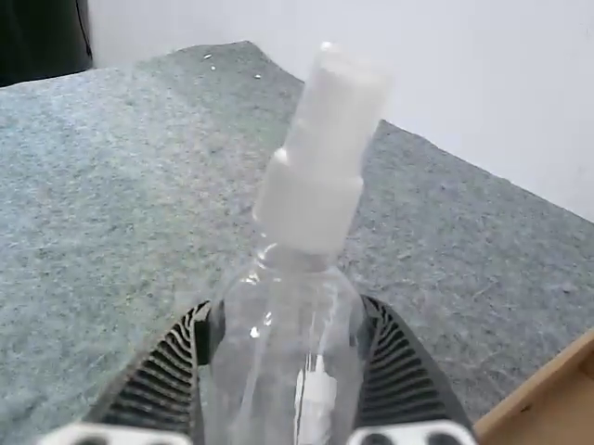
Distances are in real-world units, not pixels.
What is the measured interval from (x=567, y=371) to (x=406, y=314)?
0.098 metres

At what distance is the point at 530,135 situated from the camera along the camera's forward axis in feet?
1.360

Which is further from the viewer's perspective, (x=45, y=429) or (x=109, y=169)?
(x=109, y=169)

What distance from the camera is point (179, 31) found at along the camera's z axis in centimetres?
78.9

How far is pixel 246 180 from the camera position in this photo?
15.71 inches

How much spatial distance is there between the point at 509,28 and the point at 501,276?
0.765ft

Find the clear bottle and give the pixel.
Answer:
(282,307)

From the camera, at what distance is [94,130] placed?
17.40 inches

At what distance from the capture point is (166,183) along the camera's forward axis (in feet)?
1.255

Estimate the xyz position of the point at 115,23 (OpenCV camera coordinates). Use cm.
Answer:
(-43.6, -45.8, 96.2)

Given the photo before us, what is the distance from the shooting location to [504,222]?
1.279 feet

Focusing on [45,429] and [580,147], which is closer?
[45,429]

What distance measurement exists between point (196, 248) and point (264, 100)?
28.2cm

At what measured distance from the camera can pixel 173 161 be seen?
0.411 m

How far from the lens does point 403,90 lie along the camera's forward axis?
1.630 ft

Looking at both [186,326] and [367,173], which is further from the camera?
[367,173]

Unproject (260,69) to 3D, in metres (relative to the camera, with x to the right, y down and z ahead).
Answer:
(-0.067, -0.226, 0.614)

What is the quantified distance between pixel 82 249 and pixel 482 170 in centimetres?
39.5
